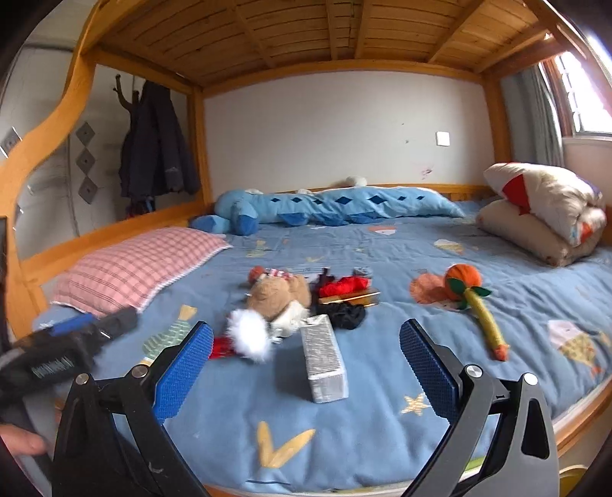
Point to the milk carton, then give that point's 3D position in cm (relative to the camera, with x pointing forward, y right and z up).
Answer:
(324, 357), at (24.2, 2.2, -11.1)

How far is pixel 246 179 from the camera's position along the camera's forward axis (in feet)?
4.560

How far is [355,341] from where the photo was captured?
33.2 cm

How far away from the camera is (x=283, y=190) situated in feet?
4.543

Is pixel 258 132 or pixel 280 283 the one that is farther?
pixel 258 132

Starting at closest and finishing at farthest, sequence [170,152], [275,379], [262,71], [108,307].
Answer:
1. [275,379]
2. [108,307]
3. [170,152]
4. [262,71]

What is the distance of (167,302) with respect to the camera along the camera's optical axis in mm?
478

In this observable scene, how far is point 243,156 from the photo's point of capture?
134.8 centimetres

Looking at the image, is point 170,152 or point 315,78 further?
point 315,78

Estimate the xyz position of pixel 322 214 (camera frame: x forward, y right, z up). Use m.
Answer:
(1.204, 0.089, 0.220)

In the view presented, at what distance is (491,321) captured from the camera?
0.277m

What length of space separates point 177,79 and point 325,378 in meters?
1.601

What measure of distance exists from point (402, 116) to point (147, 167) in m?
1.494

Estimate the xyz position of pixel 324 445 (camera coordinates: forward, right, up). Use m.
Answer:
(0.183, 0.020, -0.194)

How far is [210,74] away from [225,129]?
0.406 meters

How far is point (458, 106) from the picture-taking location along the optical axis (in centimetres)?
106.6

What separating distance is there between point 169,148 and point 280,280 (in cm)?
109.2

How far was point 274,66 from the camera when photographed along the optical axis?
108.3cm
